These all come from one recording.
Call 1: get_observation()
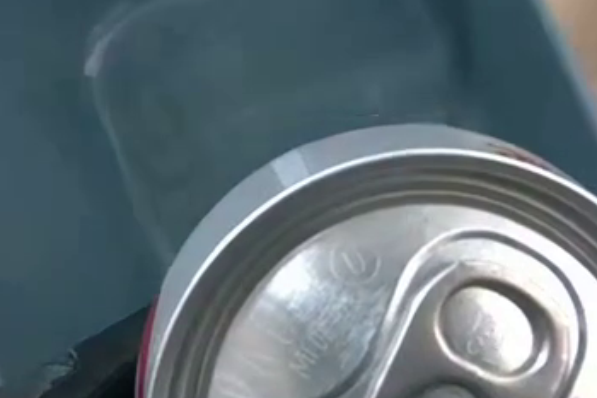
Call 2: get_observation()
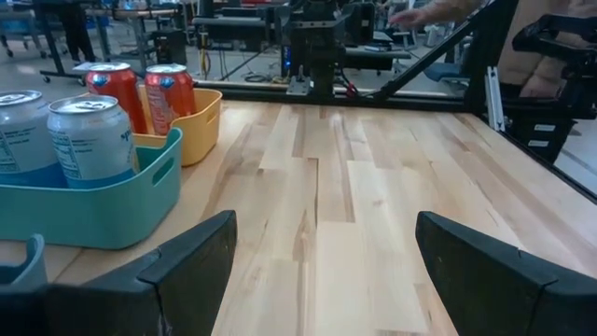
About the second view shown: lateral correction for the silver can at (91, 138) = left
